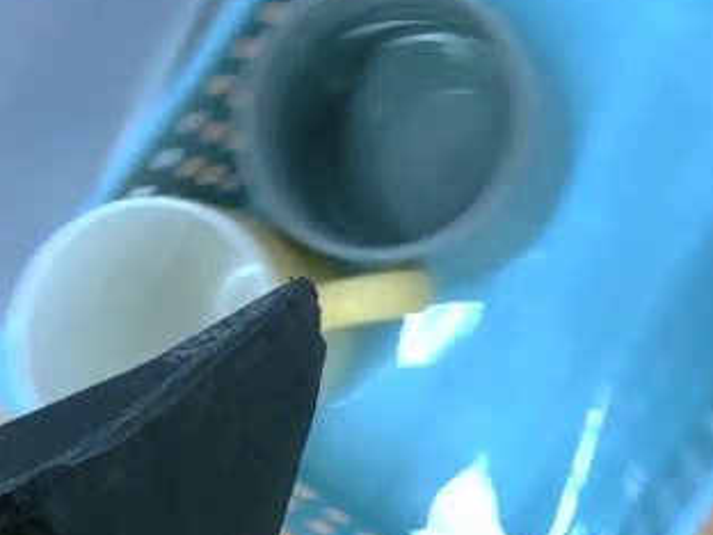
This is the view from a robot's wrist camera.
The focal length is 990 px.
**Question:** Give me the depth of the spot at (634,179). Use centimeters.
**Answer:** About 36.7cm.

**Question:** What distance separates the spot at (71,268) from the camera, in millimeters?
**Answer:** The depth is 313mm.

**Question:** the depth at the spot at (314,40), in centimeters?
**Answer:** That's 33.3cm.

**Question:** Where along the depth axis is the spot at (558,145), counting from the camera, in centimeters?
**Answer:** About 35.8cm.

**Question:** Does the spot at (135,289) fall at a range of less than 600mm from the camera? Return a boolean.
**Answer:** true

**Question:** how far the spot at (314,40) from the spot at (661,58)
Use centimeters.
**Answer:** About 13.5cm.

